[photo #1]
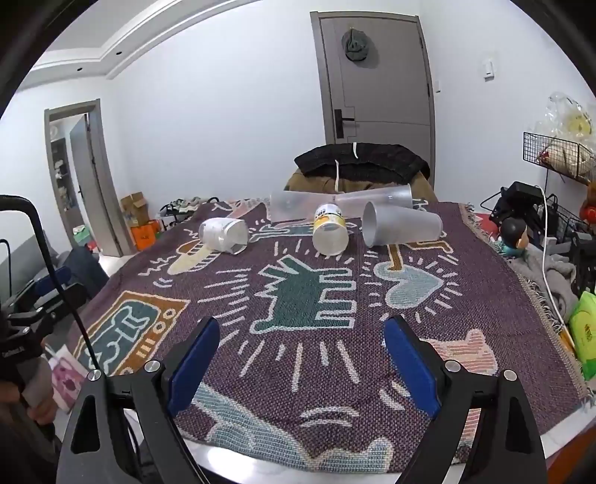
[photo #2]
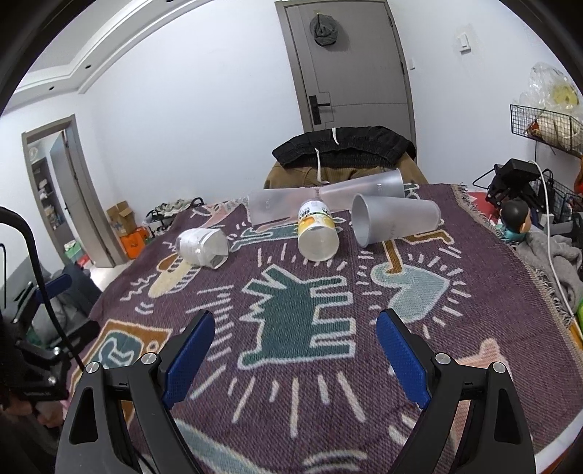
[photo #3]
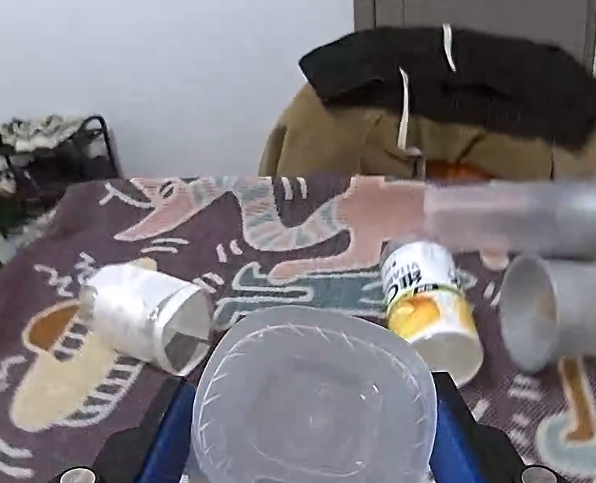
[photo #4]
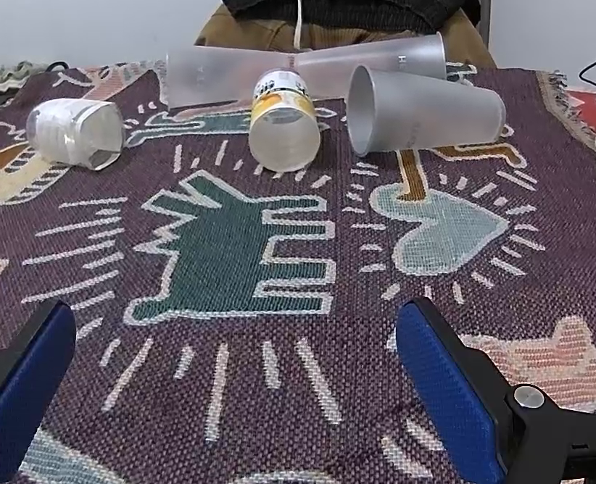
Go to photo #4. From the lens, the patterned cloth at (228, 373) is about 9.2 inches away.
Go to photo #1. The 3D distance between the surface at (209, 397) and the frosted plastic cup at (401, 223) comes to 15.3 inches.
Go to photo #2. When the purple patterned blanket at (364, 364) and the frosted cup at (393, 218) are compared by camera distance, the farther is the frosted cup.
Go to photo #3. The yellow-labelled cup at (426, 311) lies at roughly 12.5 inches from the camera.
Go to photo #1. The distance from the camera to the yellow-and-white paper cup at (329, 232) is 15.2 inches.
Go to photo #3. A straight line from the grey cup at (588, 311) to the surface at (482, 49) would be 19.9 inches long.
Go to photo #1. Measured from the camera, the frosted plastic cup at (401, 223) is 15.0 inches away.
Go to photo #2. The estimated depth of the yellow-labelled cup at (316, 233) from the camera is 12.9 inches.
